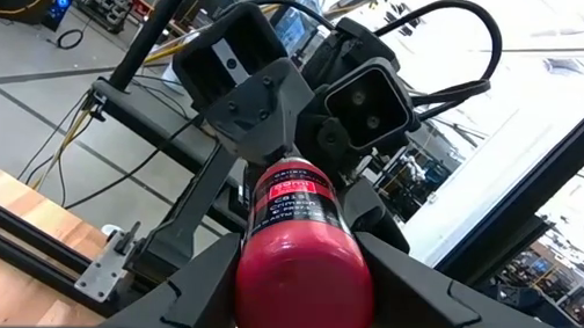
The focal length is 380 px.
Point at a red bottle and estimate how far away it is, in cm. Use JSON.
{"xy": [303, 278], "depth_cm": 8.2}
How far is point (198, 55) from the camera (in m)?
0.215
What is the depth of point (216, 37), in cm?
21.0
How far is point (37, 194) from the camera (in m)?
0.684
